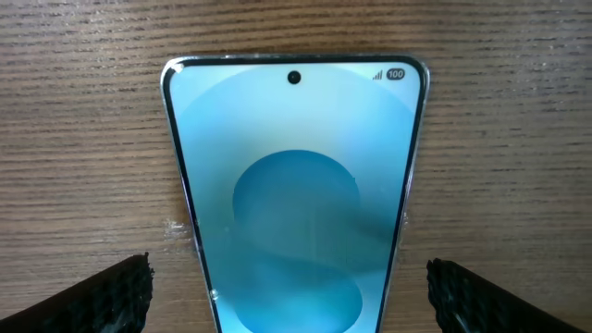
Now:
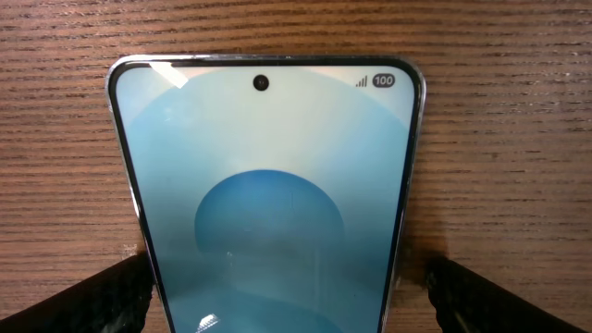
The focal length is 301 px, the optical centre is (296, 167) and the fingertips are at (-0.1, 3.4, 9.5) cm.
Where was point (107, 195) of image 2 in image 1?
[153, 176]
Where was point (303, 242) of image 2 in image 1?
[325, 210]
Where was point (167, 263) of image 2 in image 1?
[209, 234]
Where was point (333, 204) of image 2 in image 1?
[351, 177]
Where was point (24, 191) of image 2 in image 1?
[79, 174]
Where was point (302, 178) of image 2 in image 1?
[325, 156]
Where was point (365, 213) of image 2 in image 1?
[377, 184]
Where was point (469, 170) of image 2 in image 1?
[462, 146]
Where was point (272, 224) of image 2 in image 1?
[300, 196]
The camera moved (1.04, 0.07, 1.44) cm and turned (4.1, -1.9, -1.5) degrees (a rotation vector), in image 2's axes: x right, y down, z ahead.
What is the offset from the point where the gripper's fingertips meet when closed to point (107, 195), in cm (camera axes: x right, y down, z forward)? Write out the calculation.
Match in image 1: (153, 176)
Lens distortion: small
Without the rotation = (153, 176) rotated by (-4.1, 1.9, 1.5) degrees = (164, 194)
Disparity in x = 164 - 107 = 57 px
Pixels from centre = 164 - 296 = -132 px
Depth = (focal length × move right - pixels from centre × move ahead) / disparity = (301 × 1.04 - (-132) × 1.44) / 57 = (313.04 - (-190.08)) / 57 = 503.12 / 57 = 8.8 cm
Right of the camera = (x - centre x) × depth / focal length = (107 - 296) × 8.8 / 301 = -5.5 cm
Down from the camera = (y - centre y) × depth / focal length = (195 - 167) × 8.8 / 301 = 0.8 cm
From the fingertips = (right, down, depth) - fingertips = (-5.5, 0.8, 8.8) - (-0.1, 3.4, 9.5) = (-5.4, -2.6, -0.7) cm
If I closed now, would that point be between the fingertips? no
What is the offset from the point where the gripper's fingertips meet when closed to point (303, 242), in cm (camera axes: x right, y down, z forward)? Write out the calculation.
Match in image 1: (325, 210)
Lens distortion: small
Without the rotation = (325, 210) rotated by (-4.1, 1.9, 1.5) degrees = (334, 233)
Disparity in x = 334 - 303 = 31 px
Pixels from centre = 334 - 296 = 38 px
Depth = (focal length × move right - pixels from centre × move ahead) / disparity = (301 × 1.04 - 38 × 1.44) / 31 = (313.04 - 54.72) / 31 = 258.32 / 31 = 8.3 cm
Right of the camera = (x - centre x) × depth / focal length = (303 - 296) × 8.3 / 301 = 0.2 cm
Down from the camera = (y - centre y) × depth / focal length = (242 - 167) × 8.3 / 301 = 2.1 cm
From the fingertips = (right, down, depth) - fingertips = (0.2, 2.1, 8.3) - (-0.1, 3.4, 9.5) = (0.3, -1.3, -1.2) cm
If I closed now, would that point be between the fingertips? maybe
